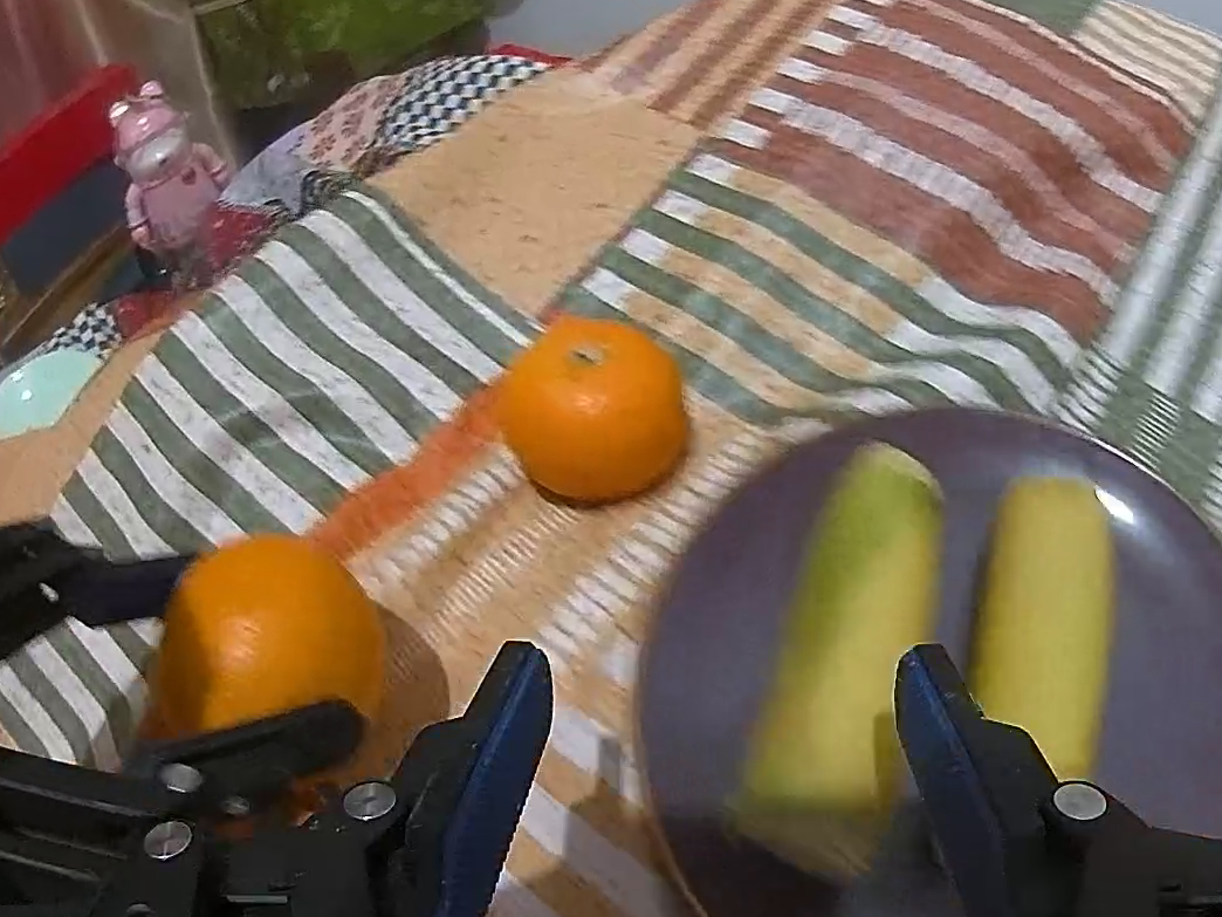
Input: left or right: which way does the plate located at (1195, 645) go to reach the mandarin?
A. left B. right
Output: A.
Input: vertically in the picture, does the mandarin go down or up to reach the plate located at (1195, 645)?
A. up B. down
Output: B.
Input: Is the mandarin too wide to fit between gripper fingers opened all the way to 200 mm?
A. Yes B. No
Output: B.
